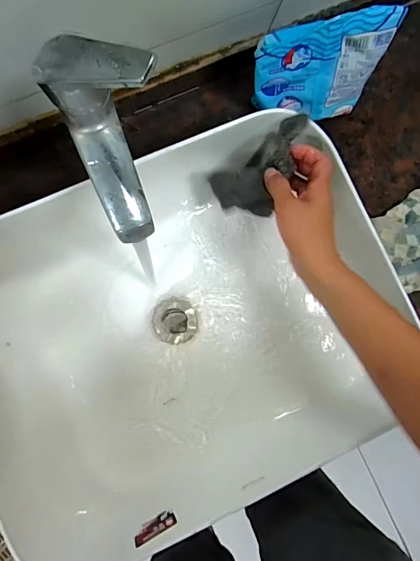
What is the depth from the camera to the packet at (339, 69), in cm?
50.6
